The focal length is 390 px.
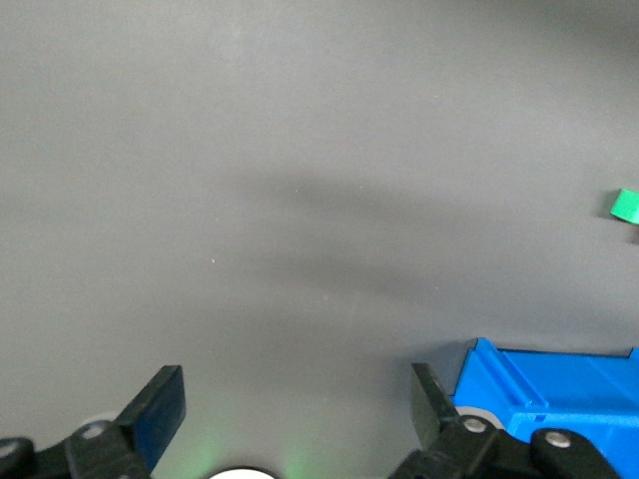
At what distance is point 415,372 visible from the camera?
142 mm

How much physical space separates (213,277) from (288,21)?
0.317 metres

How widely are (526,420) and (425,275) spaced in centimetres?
21.0

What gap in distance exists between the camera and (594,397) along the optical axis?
51.2 centimetres

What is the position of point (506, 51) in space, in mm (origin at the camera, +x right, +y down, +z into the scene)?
(207, -217, 432)

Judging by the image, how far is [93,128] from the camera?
0.426 metres

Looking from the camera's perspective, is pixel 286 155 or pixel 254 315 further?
pixel 254 315

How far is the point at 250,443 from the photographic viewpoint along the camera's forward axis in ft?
2.069

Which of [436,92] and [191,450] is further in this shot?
[191,450]

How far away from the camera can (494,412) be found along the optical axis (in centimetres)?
50.3

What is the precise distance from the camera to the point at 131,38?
39.6 cm

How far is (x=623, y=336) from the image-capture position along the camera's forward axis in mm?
612

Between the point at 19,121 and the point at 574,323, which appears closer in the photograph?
the point at 19,121

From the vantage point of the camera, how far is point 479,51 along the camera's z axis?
1.409 ft

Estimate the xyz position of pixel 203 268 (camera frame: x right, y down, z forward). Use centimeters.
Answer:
(-15.6, 3.3, 50.4)

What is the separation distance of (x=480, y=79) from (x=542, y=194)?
175 millimetres

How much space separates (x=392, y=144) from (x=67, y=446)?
428 mm
